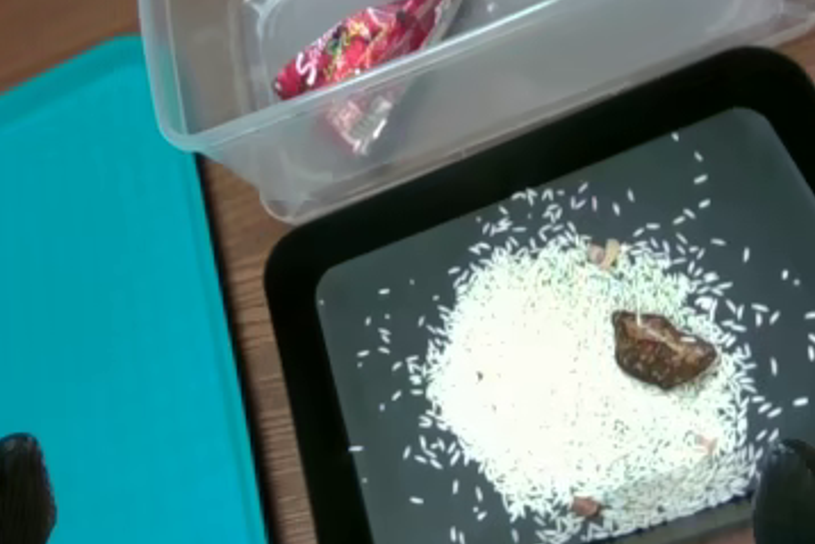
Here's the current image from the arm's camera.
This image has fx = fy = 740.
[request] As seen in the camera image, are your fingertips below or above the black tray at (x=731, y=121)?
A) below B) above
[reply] A
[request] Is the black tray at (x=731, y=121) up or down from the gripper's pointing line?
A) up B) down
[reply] B
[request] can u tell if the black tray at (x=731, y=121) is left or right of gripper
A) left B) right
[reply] B
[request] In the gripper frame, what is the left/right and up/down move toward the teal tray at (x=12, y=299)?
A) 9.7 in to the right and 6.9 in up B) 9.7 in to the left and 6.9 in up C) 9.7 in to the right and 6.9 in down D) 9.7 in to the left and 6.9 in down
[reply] D
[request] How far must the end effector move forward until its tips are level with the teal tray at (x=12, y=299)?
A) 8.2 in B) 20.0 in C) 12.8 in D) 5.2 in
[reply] C
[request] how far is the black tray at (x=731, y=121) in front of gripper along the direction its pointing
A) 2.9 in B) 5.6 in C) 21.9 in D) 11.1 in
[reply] D
